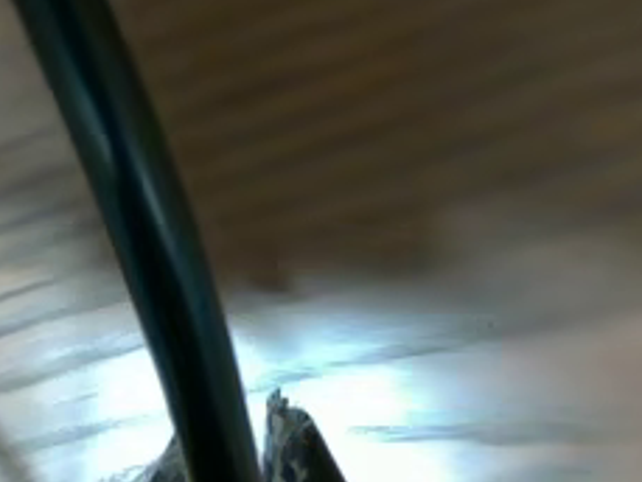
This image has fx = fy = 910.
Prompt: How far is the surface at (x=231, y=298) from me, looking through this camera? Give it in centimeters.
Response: 12.5

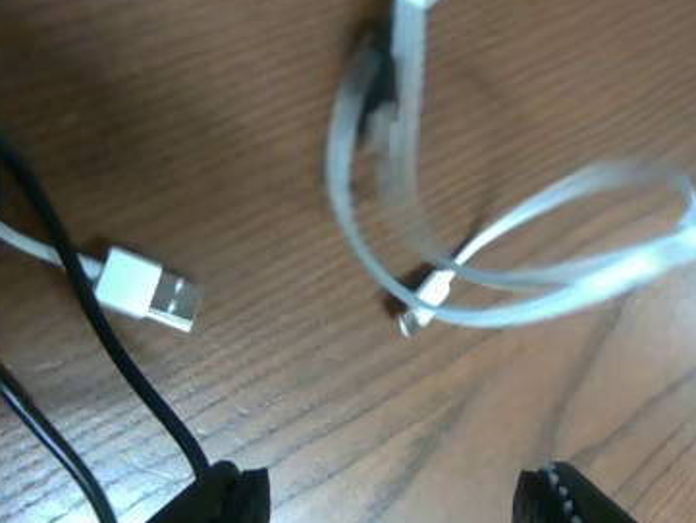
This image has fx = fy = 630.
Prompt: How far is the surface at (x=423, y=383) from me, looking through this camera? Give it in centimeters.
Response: 20.7

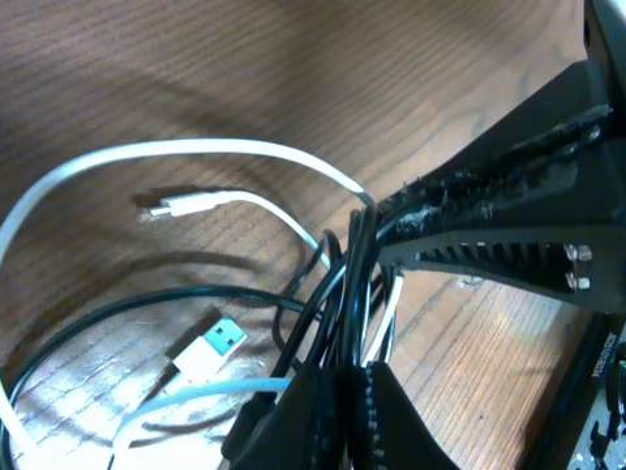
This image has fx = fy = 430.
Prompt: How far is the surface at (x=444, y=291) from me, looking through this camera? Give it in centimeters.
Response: 24.7

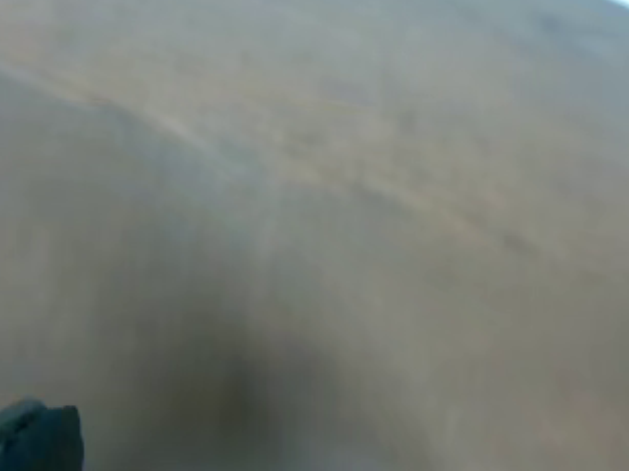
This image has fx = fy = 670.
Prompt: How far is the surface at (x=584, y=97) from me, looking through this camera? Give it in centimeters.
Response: 46.9

